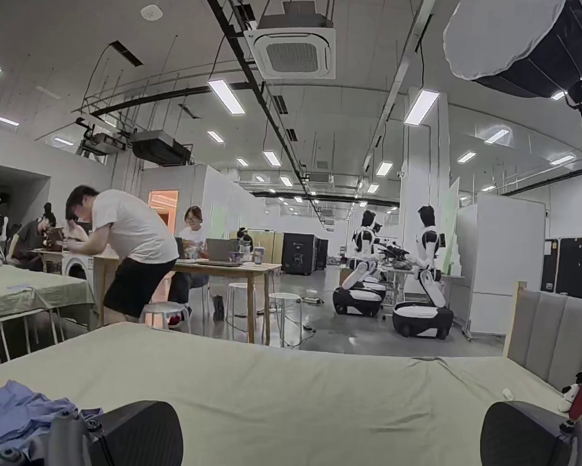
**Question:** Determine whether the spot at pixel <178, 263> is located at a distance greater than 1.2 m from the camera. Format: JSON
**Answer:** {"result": true}

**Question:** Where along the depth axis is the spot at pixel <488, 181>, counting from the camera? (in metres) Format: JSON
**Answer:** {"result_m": 6.98}

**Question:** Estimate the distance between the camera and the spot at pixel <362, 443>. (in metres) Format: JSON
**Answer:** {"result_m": 0.47}

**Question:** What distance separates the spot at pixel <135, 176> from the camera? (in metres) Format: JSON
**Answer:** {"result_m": 7.15}

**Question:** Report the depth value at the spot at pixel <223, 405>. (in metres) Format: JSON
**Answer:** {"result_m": 0.62}

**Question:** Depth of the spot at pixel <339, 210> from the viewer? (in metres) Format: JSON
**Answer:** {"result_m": 8.39}

